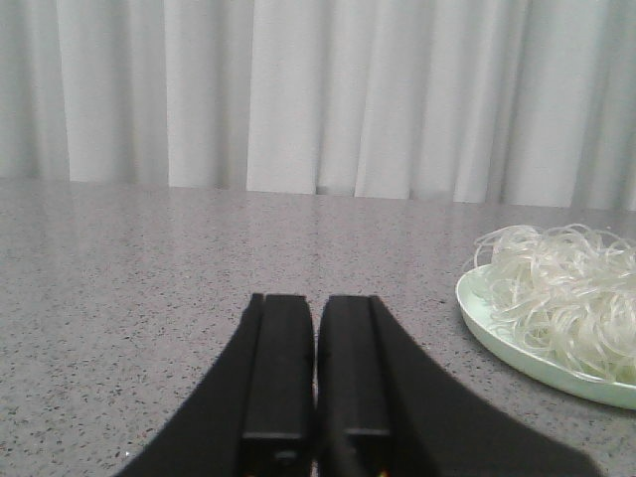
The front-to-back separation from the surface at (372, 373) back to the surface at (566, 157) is 61 centimeters.
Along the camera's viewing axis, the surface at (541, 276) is 32 centimeters out.
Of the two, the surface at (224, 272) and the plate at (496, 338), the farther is the surface at (224, 272).
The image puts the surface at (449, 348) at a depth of 32 centimeters.
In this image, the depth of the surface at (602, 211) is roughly 71 centimeters.
